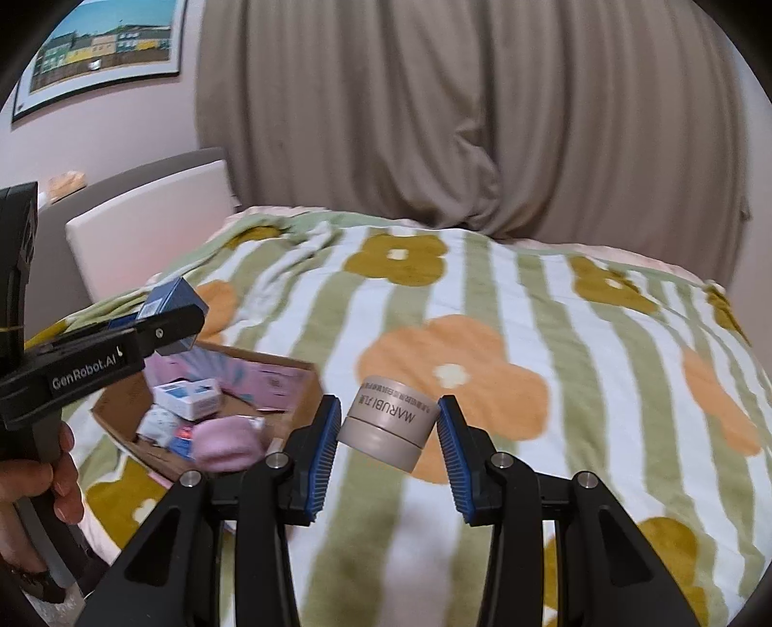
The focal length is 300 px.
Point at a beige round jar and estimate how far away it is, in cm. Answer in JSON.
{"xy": [389, 422], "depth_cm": 10.1}
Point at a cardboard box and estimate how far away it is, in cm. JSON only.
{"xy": [299, 405], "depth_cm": 25.5}
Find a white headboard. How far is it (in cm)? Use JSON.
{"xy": [145, 227], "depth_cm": 62.4}
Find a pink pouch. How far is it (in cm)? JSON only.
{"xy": [227, 442], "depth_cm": 25.8}
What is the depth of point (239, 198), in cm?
107.2
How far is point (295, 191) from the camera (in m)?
1.010
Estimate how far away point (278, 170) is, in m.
0.990
